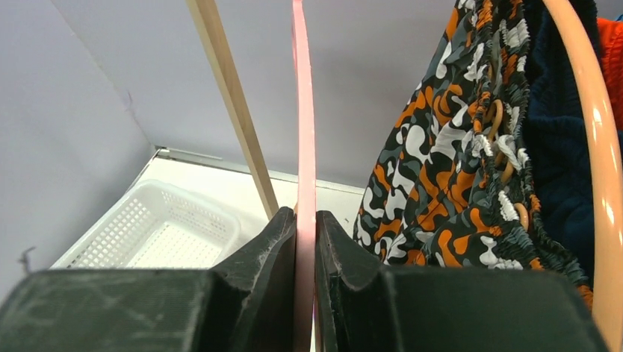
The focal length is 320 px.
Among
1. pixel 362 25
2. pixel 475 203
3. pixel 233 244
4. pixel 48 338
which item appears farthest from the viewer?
pixel 233 244

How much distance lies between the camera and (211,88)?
2.119 feet

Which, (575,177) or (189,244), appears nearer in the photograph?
(575,177)

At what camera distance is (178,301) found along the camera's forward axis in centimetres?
3.2

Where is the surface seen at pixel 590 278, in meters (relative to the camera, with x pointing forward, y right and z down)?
(0.157, 0.137, 0.050)

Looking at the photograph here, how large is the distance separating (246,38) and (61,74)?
15.37 inches

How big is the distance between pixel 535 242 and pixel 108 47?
76.0 cm

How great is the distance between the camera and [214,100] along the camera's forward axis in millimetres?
673

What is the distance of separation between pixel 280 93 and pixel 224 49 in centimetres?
28.3

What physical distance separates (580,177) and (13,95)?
77.5cm

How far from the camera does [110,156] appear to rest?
762mm

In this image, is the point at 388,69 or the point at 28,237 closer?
the point at 388,69

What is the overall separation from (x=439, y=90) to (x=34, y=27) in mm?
682

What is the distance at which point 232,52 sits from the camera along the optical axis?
1.840 ft

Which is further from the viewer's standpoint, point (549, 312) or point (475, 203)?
point (475, 203)

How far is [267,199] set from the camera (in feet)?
1.691

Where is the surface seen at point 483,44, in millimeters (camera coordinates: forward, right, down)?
(248, 134, -102)

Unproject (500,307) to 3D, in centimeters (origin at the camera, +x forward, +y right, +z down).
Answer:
(3.1, 1.9, 1.3)

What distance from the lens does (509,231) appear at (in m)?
0.189

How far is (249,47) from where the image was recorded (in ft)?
1.779

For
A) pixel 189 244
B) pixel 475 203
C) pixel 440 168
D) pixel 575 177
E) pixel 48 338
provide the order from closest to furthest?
1. pixel 48 338
2. pixel 575 177
3. pixel 475 203
4. pixel 440 168
5. pixel 189 244

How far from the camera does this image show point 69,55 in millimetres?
623

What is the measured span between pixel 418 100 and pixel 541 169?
0.791ft
